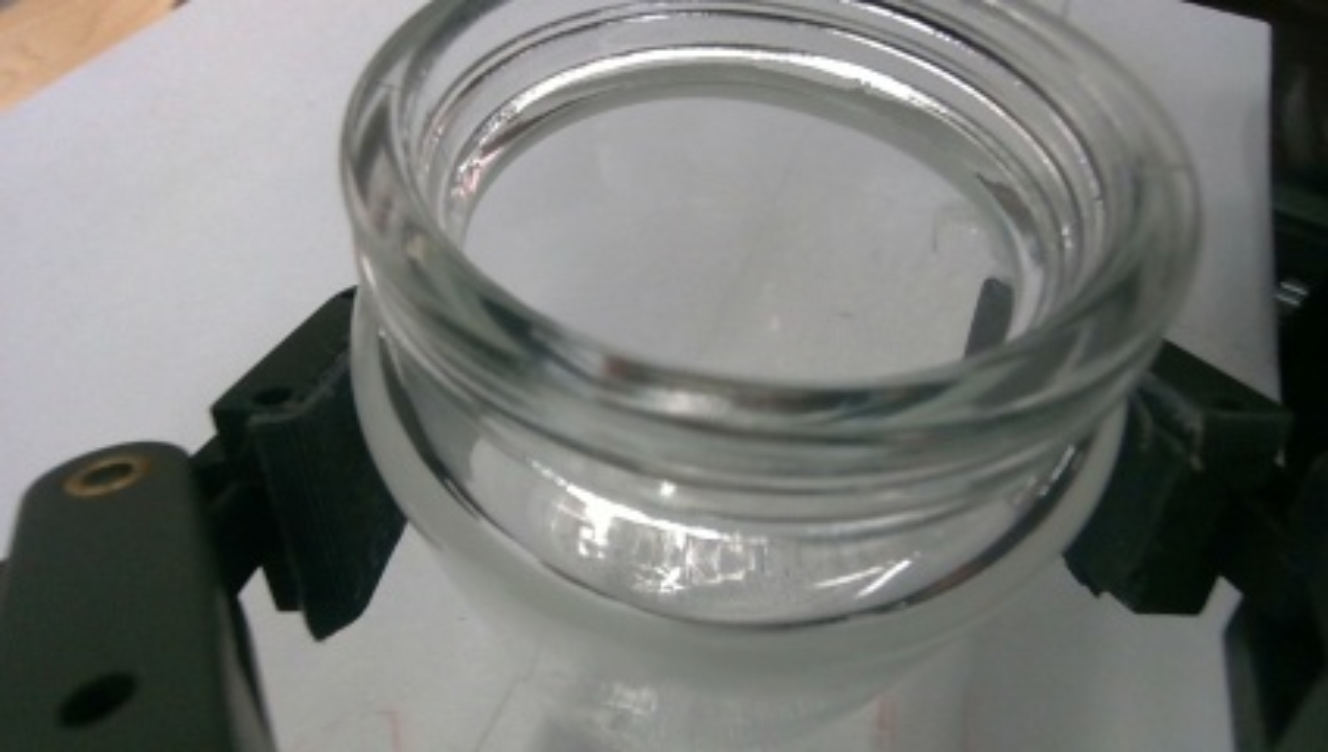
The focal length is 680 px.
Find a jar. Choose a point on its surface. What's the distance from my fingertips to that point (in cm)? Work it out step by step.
Where the fingertips would meet: at (694, 346), depth ≈ 10.8 cm
Jar: at (778, 239), depth ≈ 25.9 cm
Ahead = object depth - fingertip depth = 25.9 - 10.8 = 15.1 cm
Right of the fingertips ≈ 3.9 cm
Down from the fingertips ≈ -4.7 cm
Distance = √(ahead² + right² + down²) = √(15.1² + 3.9² + (-4.7)²) = 16.3 cm
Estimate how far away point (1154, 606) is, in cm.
7.9
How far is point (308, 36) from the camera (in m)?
0.318
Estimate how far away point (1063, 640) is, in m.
0.197
